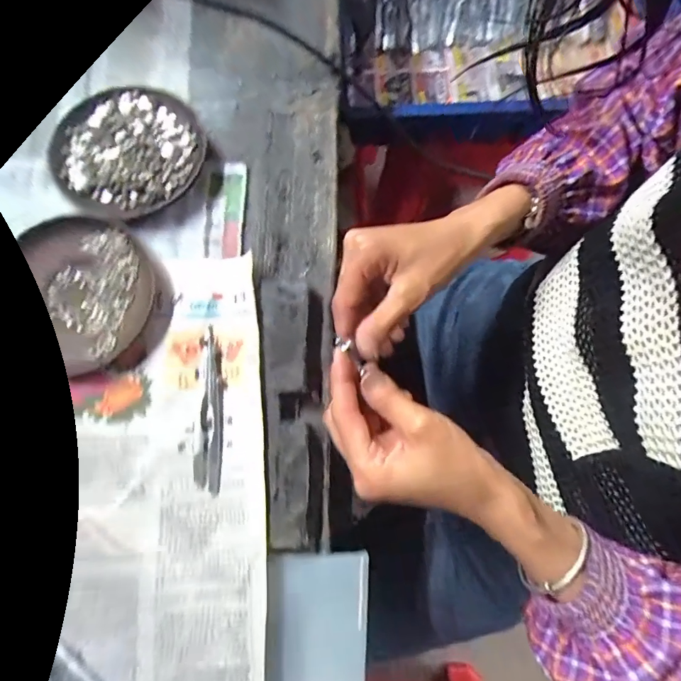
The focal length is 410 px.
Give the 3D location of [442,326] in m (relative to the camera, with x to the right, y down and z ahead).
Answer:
(0.104, -0.014, 0.424)

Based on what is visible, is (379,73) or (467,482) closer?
(467,482)

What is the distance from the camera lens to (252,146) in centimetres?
33.4

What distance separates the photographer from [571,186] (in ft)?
0.98

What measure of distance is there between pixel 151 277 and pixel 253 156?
4.97 inches

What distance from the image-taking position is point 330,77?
353 mm

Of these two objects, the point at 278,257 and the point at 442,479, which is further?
the point at 278,257

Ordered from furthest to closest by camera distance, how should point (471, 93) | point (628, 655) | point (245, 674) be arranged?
point (471, 93), point (245, 674), point (628, 655)

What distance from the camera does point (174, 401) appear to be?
0.30 m

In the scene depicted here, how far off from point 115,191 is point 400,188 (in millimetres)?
396

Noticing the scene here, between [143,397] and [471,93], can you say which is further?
[471,93]

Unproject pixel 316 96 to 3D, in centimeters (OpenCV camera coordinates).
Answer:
(-2.1, -20.6, 35.0)

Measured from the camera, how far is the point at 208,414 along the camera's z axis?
295 mm

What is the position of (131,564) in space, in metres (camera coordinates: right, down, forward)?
(-0.136, 0.145, 0.269)

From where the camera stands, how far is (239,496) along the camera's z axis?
0.910ft

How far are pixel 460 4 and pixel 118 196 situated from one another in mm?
525

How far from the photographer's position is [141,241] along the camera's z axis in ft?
1.03

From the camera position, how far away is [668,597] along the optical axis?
0.754ft

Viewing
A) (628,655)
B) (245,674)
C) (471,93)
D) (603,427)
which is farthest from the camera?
(471,93)

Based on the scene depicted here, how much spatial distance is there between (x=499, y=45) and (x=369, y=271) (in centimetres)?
48.5

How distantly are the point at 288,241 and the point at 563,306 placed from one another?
21.7 centimetres

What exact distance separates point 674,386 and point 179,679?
1.110ft

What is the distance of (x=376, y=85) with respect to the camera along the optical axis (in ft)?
1.76
